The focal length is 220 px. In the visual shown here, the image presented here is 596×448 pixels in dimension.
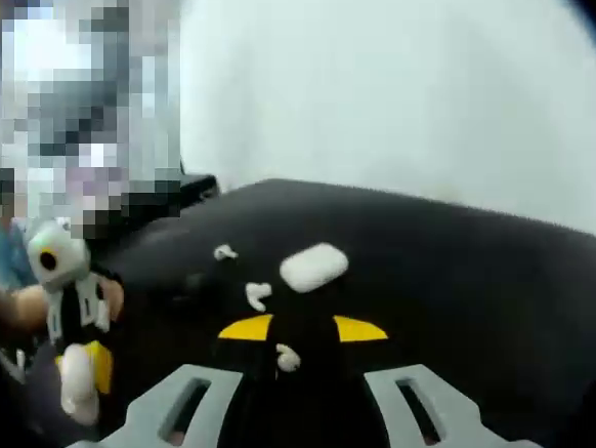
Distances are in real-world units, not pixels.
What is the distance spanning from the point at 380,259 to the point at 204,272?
7.93 inches

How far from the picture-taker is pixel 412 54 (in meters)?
0.230

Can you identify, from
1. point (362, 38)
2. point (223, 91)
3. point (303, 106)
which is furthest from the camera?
point (223, 91)

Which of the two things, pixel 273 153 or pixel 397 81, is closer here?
pixel 397 81

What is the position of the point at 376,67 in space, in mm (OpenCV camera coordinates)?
(137, -277, 291)

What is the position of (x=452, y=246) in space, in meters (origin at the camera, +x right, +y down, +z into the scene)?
(0.164, 0.025, 0.189)

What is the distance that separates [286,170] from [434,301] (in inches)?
22.45

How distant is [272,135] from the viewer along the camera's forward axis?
2.034 feet

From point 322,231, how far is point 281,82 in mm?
445

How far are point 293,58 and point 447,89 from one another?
37.1 cm

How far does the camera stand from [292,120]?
524 millimetres

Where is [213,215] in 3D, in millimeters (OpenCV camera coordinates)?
(-187, -17, 456)

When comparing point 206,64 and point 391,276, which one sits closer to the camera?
point 391,276

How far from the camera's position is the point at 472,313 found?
0.110 m

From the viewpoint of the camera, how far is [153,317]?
0.174 metres

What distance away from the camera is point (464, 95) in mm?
202

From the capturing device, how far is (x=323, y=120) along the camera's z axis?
446mm

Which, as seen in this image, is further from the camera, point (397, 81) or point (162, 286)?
point (397, 81)

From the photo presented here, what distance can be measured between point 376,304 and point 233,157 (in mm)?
911

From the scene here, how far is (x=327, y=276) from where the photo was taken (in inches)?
7.10

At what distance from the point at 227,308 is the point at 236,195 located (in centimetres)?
45.8

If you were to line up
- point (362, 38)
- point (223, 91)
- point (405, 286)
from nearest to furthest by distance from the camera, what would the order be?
point (405, 286) < point (362, 38) < point (223, 91)

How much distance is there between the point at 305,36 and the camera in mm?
359
